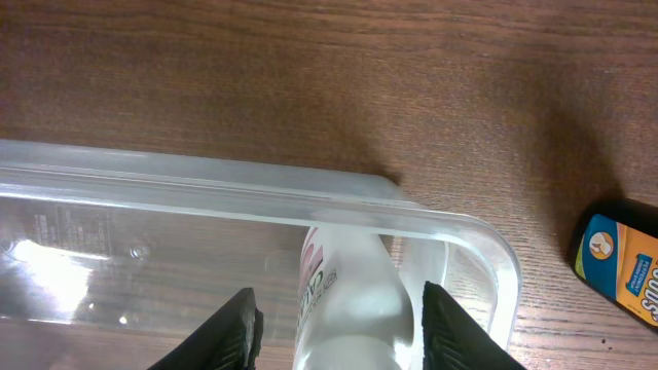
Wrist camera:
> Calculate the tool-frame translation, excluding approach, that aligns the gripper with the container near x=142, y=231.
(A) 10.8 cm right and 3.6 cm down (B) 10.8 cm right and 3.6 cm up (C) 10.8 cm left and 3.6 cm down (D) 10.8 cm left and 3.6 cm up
(C) 10.8 cm left and 3.6 cm down
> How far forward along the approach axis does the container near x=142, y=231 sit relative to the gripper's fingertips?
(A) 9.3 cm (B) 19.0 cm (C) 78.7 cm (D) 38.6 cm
(A) 9.3 cm
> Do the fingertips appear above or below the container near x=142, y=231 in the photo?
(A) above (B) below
(B) below
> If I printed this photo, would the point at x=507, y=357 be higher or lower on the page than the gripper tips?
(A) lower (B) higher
(A) lower
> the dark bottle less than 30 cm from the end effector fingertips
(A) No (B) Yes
(B) Yes
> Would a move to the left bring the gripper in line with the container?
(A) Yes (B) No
(A) Yes
